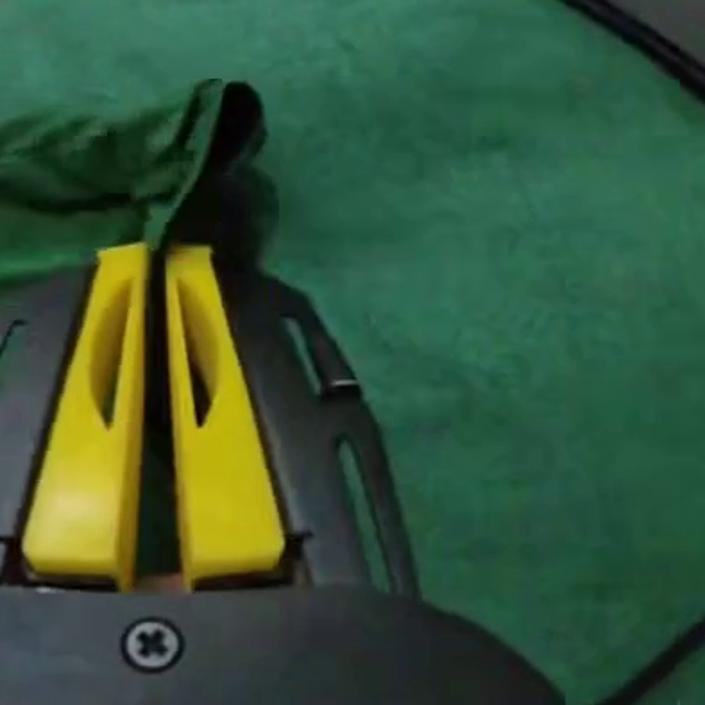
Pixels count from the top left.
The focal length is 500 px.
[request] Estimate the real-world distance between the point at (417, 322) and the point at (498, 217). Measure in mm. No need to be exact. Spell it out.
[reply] fifty-one millimetres
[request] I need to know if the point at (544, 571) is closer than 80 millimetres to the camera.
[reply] no
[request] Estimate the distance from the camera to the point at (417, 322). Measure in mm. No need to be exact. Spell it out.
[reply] one hundred eighty-two millimetres
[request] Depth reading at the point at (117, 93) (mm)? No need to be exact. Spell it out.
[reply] one hundred ninety-one millimetres
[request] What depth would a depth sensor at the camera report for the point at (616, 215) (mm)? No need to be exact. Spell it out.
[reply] one hundred eighty-eight millimetres
